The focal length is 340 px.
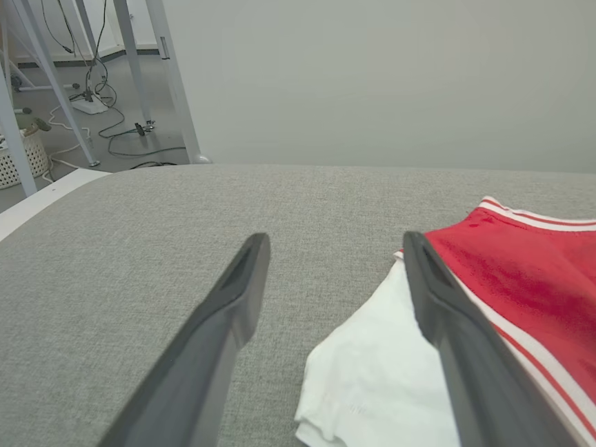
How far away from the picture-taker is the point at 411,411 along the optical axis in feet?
0.502

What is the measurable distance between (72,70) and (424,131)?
8.081ft

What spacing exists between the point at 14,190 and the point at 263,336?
1.296 metres

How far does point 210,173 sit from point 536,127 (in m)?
0.498

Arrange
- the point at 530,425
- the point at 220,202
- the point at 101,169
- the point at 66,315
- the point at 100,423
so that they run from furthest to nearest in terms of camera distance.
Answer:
the point at 101,169, the point at 220,202, the point at 66,315, the point at 100,423, the point at 530,425

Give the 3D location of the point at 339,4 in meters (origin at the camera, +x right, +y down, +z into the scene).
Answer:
(0.058, -0.309, 0.464)

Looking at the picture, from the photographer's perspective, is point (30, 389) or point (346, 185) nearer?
point (30, 389)

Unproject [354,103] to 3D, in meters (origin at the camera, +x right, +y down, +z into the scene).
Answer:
(0.094, -0.198, 0.545)

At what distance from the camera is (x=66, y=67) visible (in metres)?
2.268

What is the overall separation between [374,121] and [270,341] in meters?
0.459

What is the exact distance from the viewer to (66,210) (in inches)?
13.55

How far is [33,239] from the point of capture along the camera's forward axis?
0.307m

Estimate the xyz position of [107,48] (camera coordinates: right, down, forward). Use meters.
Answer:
(-1.318, -1.214, 2.376)

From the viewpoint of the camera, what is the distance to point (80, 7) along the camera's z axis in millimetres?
1858

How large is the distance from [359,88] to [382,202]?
12.17 inches

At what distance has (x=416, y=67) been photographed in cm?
49.1

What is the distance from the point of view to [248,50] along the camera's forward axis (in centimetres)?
53.3

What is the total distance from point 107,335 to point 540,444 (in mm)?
221

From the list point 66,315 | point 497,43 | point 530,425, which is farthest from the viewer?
point 497,43

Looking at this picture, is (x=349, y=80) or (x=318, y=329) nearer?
(x=318, y=329)

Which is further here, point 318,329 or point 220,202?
point 220,202

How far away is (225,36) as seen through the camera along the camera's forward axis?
1.735 ft

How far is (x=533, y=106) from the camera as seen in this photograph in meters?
0.484
